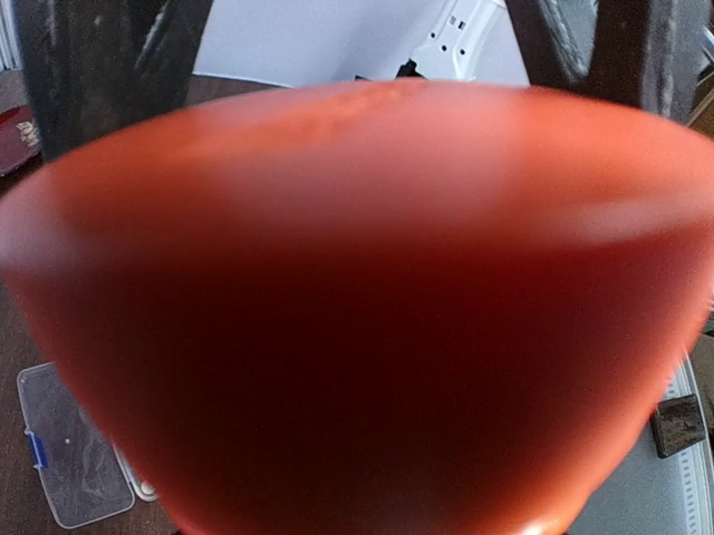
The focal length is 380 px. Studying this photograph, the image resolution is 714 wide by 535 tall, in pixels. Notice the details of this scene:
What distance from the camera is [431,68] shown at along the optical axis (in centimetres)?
33.4

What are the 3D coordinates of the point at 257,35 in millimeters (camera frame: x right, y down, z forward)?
(-172, -383, 487)

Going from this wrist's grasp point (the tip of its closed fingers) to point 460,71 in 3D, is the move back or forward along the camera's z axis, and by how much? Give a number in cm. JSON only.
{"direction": "forward", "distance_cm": 22.7}

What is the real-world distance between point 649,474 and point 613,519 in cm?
9.6

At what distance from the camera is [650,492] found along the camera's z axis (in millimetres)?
326

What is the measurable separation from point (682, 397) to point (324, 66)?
772 mm

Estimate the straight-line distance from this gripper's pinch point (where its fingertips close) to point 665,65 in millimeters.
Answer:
105

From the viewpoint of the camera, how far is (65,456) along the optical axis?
206 mm

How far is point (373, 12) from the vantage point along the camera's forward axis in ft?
1.54

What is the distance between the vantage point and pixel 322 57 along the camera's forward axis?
53.2cm

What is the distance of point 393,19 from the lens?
1.575 feet

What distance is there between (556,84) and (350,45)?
0.58 metres

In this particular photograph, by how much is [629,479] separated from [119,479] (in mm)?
520

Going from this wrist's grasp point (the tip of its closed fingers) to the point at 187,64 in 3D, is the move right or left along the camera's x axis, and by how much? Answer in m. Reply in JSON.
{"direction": "left", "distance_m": 0.028}

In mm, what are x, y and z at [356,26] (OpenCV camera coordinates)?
(-17, -389, 488)

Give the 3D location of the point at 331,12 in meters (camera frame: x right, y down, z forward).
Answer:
(-0.053, -0.401, 0.467)

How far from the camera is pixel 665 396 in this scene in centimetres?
41.4

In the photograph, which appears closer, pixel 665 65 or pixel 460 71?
pixel 665 65

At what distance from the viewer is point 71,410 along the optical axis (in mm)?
226

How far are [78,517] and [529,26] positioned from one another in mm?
359

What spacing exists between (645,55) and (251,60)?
63.5 centimetres

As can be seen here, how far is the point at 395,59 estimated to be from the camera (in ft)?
1.79
